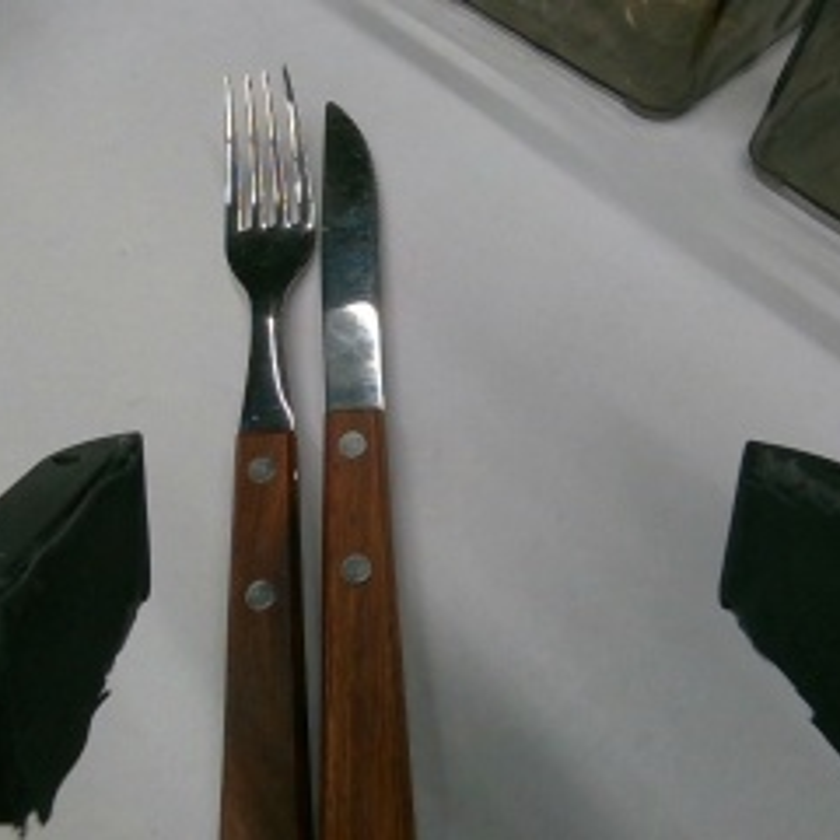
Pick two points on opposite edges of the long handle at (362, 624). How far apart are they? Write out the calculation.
Physical size: about 1.4 cm
Opposite edges: (323, 624), (397, 624)
Size in the image = 397 - 323 = 74 px
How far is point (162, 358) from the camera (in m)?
0.187
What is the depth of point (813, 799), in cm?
12.9
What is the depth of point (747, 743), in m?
0.134
